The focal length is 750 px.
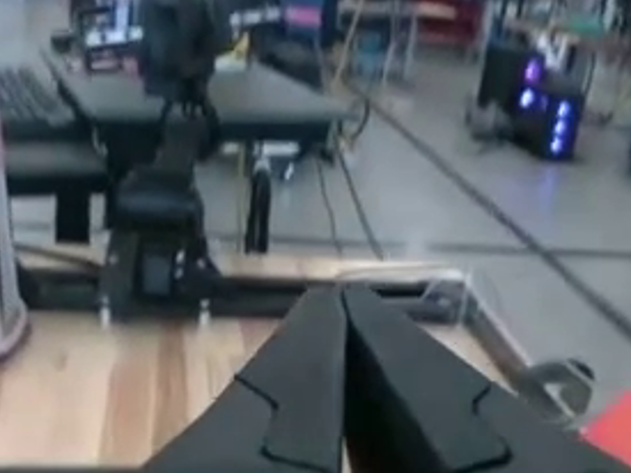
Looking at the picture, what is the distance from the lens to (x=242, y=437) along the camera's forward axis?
0.063m

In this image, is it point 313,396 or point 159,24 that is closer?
point 313,396

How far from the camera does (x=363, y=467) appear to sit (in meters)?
0.090

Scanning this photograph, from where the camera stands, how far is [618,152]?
524.9cm

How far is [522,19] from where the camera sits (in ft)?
17.105

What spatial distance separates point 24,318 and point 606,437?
1.744 feet

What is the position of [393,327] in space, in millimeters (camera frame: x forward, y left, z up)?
(91, -9, -11)

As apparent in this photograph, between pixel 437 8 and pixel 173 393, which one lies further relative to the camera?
pixel 437 8

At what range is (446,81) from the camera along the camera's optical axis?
5.457 metres

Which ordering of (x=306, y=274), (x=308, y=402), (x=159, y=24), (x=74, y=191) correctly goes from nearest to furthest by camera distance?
(x=308, y=402)
(x=159, y=24)
(x=306, y=274)
(x=74, y=191)

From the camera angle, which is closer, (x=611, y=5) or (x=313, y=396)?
(x=313, y=396)

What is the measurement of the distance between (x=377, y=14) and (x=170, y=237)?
15.566 feet

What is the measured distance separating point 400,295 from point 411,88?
4.751 m

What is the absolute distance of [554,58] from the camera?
4.892 metres

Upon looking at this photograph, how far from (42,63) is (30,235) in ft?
1.789

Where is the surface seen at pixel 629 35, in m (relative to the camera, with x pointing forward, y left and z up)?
(4.852, -2.025, 1.302)

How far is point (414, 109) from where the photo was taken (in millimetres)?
5679

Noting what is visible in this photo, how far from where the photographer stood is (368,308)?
9.8 cm

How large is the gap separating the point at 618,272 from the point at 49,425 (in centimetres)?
316.2

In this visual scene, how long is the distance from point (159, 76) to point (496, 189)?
374.4cm

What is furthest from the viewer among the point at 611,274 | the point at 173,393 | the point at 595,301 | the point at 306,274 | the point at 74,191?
the point at 611,274

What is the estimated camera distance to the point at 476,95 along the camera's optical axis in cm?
541.3

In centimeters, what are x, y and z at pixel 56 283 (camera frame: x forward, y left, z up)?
(81.9, 28.9, -5.2)
